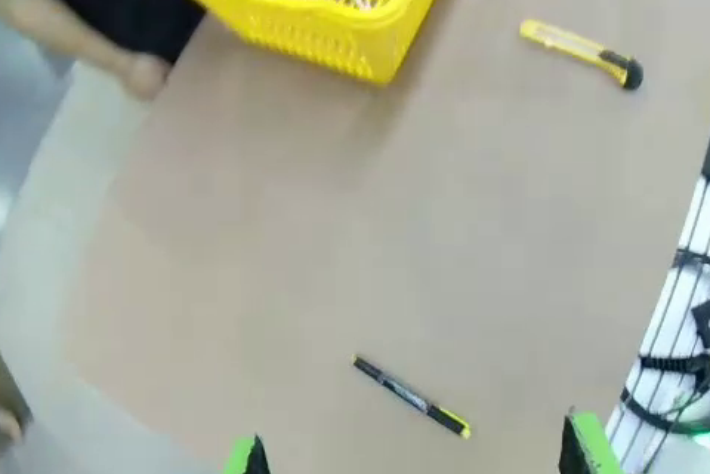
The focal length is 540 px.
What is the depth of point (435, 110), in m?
0.536
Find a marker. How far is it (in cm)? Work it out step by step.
Location: (440, 415)
Opposite edges: (354, 361), (470, 433)
Size in pixels = √((470 − 354)² + (433 − 361)²) = 137 px
True size ≈ 13.2 cm
Depth = focal length × true size ÷ size in pixels = 540 × 13.2 ÷ 137 = 52.0 cm
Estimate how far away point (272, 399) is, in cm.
52.4
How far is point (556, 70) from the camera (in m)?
0.527
